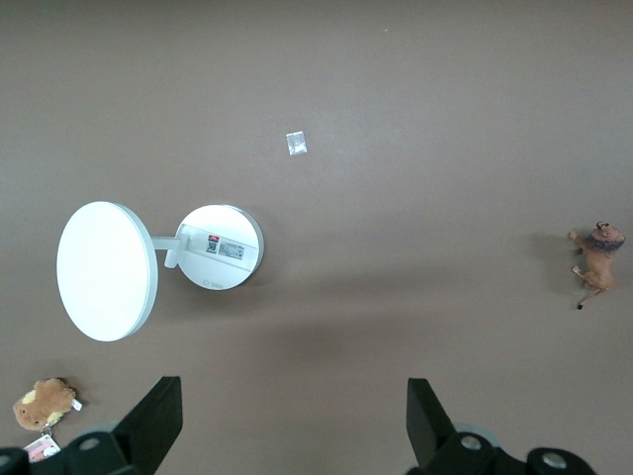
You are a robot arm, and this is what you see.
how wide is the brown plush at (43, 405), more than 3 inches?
Nope

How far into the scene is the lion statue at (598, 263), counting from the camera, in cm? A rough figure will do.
50 centimeters

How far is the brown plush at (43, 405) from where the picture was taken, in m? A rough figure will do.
0.56 meters

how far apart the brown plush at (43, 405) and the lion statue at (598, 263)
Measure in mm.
807 millimeters

